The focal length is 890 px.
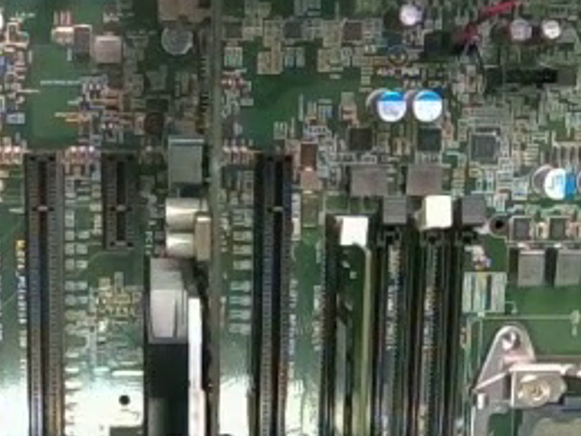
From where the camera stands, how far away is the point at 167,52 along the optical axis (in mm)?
232

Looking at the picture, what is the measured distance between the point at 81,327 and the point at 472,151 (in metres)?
0.116

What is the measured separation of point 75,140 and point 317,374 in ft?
0.302

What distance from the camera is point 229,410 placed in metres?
0.246

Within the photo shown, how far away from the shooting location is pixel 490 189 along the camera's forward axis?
251mm

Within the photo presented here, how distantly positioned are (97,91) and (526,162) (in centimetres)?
11.7

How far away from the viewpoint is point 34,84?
22.7cm

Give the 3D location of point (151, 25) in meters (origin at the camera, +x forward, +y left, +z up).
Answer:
(0.230, 0.037, 0.051)

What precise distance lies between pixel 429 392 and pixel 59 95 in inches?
5.14

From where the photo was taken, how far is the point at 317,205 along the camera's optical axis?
243mm

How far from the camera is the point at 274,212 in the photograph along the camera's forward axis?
23.7 centimetres

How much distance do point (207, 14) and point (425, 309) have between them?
0.325ft

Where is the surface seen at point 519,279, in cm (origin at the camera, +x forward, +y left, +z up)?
(24.9, -6.0, -1.6)

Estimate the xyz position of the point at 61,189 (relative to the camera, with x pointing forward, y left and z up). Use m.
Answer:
(0.231, 0.061, 0.008)

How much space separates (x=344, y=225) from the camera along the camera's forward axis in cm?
22.5

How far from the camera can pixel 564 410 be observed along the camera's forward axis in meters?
0.261

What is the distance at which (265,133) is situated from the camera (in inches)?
9.43

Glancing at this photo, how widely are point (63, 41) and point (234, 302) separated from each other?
0.274ft
